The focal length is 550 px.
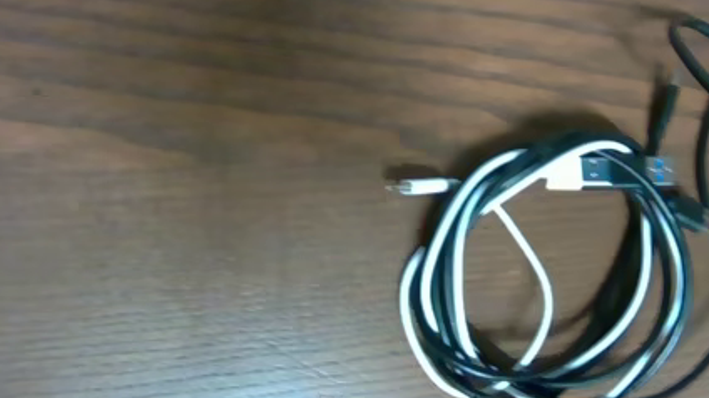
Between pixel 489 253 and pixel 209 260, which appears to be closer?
pixel 209 260

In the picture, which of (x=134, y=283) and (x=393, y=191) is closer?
(x=134, y=283)

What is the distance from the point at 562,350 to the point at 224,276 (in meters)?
0.152

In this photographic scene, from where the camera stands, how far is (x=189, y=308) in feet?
0.678

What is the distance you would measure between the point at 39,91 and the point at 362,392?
6.39 inches

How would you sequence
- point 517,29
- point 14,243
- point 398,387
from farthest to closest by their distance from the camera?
point 517,29 > point 398,387 > point 14,243

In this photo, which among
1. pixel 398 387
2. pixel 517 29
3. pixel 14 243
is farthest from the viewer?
pixel 517 29

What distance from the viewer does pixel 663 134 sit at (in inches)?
9.98

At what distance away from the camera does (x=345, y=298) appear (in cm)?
21.9

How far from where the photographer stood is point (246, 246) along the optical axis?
212 millimetres

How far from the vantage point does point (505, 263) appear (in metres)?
0.234

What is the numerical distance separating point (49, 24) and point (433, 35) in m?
0.144

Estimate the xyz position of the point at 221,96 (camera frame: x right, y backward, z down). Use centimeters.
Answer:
(-5.0, -21.4, -3.9)

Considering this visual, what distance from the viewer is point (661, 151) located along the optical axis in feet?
0.839

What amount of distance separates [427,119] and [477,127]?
0.076ft

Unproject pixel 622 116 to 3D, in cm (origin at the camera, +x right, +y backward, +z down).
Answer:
(12.9, -25.2, -4.0)

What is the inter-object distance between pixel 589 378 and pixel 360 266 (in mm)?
112

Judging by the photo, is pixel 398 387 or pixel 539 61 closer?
pixel 398 387

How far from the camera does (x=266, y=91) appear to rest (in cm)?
21.8

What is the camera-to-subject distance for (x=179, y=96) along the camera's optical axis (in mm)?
211

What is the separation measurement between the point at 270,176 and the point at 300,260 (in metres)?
0.035

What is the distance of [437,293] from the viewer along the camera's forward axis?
0.213 m

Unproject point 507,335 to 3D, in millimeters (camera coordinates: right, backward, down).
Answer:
(68, -232, 60)
